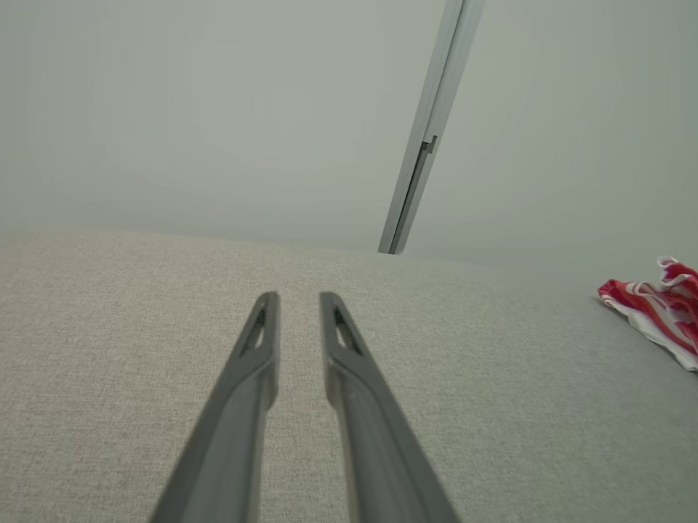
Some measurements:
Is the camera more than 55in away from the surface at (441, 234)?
nope
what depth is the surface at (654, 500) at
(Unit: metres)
0.240m
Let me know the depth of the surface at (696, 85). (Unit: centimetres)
81.3cm
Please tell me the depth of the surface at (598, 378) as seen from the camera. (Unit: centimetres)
33.5cm
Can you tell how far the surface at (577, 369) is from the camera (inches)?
13.4in
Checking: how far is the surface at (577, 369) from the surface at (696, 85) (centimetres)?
85.5cm
